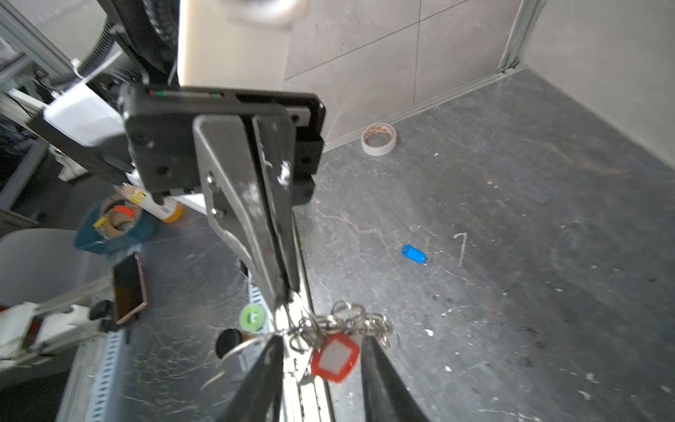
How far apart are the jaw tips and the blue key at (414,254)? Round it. The gap is 42 cm.
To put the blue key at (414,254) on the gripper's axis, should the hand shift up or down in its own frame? The gripper should go down.
